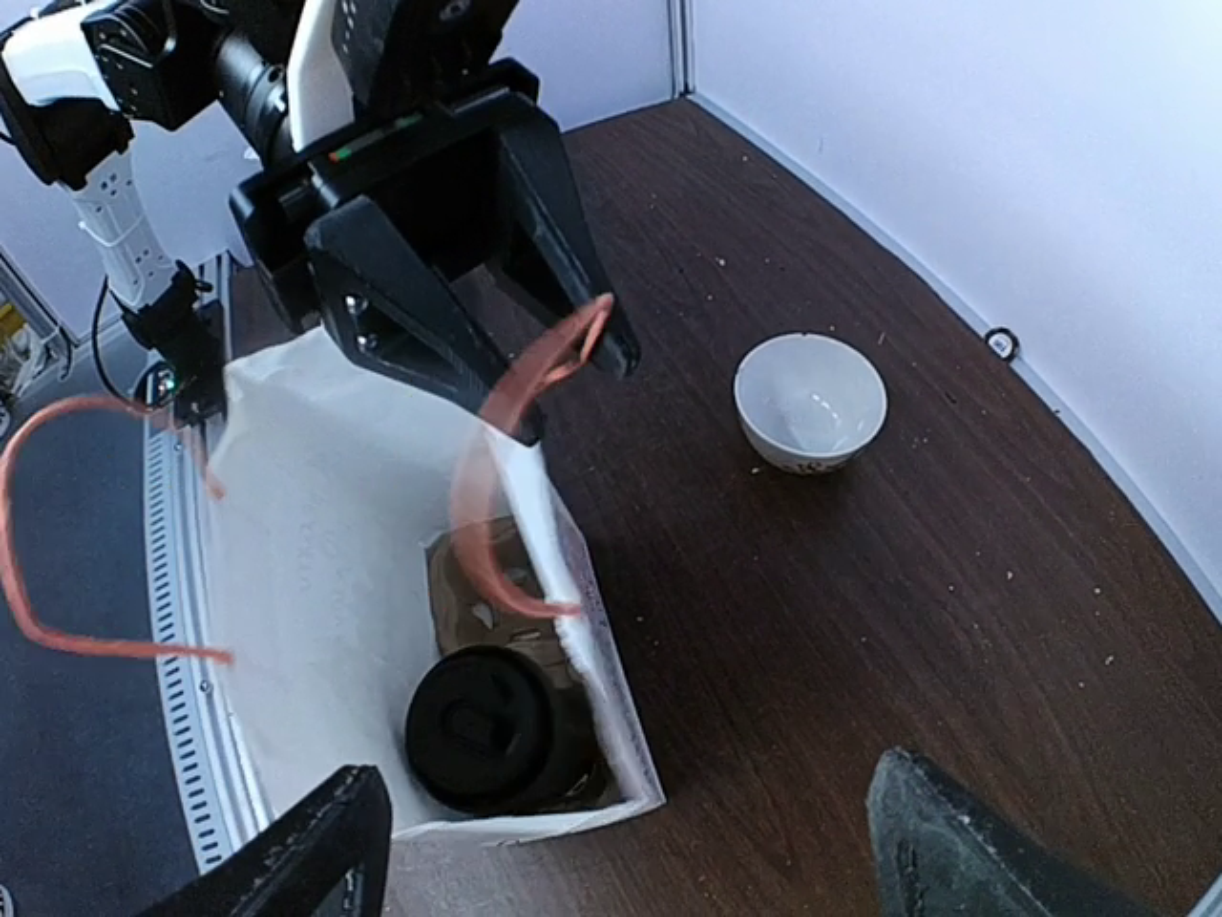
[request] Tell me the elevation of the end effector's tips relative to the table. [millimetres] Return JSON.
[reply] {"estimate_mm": 337}
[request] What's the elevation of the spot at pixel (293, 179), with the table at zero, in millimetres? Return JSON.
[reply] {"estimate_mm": 366}
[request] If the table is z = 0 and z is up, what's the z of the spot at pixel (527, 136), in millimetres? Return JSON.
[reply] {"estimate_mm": 355}
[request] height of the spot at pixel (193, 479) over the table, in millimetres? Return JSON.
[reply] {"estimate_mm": 0}
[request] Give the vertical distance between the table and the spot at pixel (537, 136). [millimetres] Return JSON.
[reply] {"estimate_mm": 354}
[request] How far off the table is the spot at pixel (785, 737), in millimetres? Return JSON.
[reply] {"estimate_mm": 0}
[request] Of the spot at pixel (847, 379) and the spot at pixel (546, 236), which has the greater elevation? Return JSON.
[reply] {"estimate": "spot at pixel (546, 236)"}
